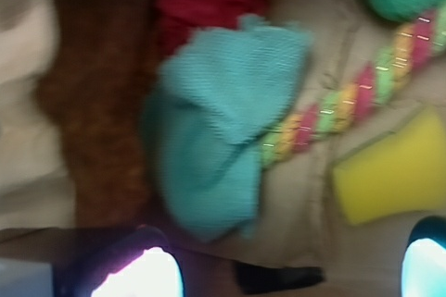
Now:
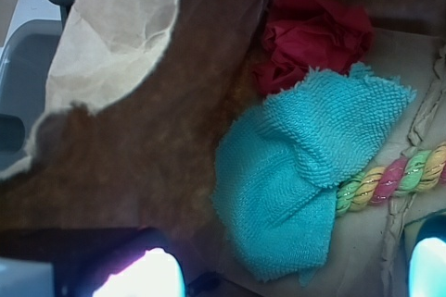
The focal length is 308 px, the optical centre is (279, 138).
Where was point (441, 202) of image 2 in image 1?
[364, 137]
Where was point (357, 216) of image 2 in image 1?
[286, 166]
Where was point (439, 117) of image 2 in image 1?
[351, 55]
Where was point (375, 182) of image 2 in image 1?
[295, 130]
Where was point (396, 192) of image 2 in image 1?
[314, 136]
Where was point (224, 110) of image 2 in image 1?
[138, 85]
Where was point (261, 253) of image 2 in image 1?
[197, 218]
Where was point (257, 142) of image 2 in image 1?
[172, 111]
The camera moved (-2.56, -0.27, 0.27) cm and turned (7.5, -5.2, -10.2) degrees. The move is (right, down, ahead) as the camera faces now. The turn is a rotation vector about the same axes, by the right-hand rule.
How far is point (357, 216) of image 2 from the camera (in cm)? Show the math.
Match in image 1: (286, 166)
Lens distortion: small
Corrected for the turn = (286, 166) rotated by (-7.5, 5.2, 10.2) degrees = (306, 211)
Disparity in x = 306 - 357 = -51 px
Pixels from centre = 306 - 279 = 27 px
Depth = (focal length * move right - pixels from centre * move ahead) / disparity = (308 * (-2.56) - 27 * 0.27) / (-51) = (-788.48 - 7.29) / (-51) = -795.77 / (-51) = 15.6 cm
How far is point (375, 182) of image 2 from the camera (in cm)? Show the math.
Match in image 1: (295, 130)
Lens distortion: small
Corrected for the turn = (295, 130) rotated by (-7.5, 5.2, 10.2) degrees = (321, 176)
Disparity in x = 321 - 375 = -54 px
Pixels from centre = 321 - 279 = 42 px
Depth = (focal length * move right - pixels from centre * move ahead) / disparity = (308 * (-2.56) - 42 * 0.27) / (-54) = (-788.48 - 11.34) / (-54) = -799.82 / (-54) = 14.8 cm
